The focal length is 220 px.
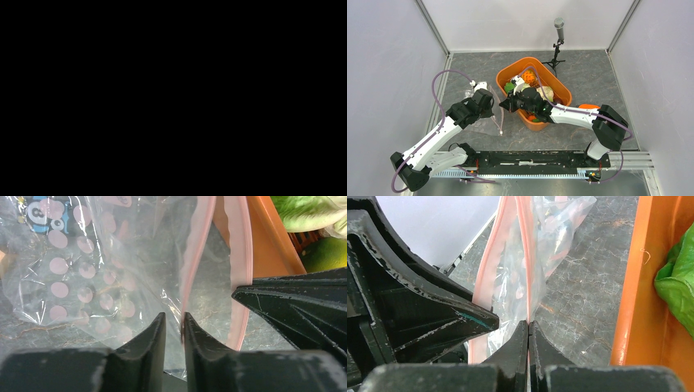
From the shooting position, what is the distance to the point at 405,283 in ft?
0.41

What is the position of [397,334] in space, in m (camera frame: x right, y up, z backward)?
(-0.078, -0.026, -0.145)

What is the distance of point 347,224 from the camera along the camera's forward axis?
0.10 metres

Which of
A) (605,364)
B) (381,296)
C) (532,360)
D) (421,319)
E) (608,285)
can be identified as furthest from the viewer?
(608,285)

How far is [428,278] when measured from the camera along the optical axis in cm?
15.8

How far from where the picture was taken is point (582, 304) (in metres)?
0.32

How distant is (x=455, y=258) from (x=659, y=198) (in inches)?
22.07

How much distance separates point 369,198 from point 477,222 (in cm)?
49.2

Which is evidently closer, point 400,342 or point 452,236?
point 400,342

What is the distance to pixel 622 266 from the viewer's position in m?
0.30

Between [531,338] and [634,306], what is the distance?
62 millimetres

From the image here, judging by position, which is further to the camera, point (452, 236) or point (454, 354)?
point (452, 236)

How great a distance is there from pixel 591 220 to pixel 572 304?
0.479ft

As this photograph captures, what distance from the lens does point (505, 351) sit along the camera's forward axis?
92mm

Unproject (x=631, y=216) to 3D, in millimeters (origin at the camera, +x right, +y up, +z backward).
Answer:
(164, 115, -323)

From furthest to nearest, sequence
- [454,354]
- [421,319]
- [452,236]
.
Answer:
[452,236]
[454,354]
[421,319]

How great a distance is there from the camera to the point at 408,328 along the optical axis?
0.15 meters

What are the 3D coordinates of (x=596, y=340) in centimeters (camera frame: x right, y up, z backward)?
(10.2, -6.3, -29.5)

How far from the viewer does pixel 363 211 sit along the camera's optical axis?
10.8cm

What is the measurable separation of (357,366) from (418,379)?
0.12 metres

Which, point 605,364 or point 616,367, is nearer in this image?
point 616,367

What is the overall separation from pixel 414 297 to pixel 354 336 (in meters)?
0.04

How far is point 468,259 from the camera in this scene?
1.744 ft
